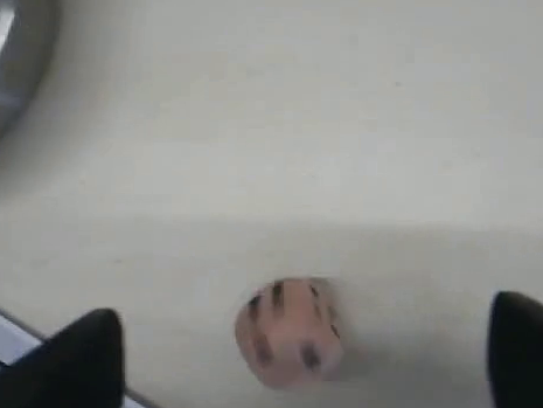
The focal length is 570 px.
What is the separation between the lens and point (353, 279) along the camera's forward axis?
21.5 cm

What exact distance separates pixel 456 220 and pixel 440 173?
0.02m

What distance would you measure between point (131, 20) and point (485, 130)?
0.15m

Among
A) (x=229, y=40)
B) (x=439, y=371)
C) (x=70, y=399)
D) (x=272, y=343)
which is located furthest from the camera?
(x=229, y=40)

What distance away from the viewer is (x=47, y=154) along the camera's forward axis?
0.799 ft

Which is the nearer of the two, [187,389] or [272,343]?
[272,343]

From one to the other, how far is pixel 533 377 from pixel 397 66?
143mm

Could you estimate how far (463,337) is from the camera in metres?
0.21

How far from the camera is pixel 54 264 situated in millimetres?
241

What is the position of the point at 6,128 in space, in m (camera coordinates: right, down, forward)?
(-0.107, -0.031, 0.238)

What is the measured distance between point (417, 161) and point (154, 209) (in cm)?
10.5

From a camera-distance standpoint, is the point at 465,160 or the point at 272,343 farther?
the point at 465,160

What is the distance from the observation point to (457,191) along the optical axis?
0.21 metres

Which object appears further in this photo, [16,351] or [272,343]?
[16,351]

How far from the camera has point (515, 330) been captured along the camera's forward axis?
105 mm

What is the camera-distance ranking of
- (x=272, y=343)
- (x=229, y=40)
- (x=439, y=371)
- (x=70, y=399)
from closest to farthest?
1. (x=70, y=399)
2. (x=272, y=343)
3. (x=439, y=371)
4. (x=229, y=40)

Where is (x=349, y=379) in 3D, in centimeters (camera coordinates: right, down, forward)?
(2.9, 6.5, 21.3)

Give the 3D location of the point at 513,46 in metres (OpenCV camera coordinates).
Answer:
(0.088, -0.057, 0.209)

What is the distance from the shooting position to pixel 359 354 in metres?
0.21

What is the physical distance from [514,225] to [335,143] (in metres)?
0.07

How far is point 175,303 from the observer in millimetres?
229

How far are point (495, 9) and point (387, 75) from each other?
45mm

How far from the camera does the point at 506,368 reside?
11.0cm
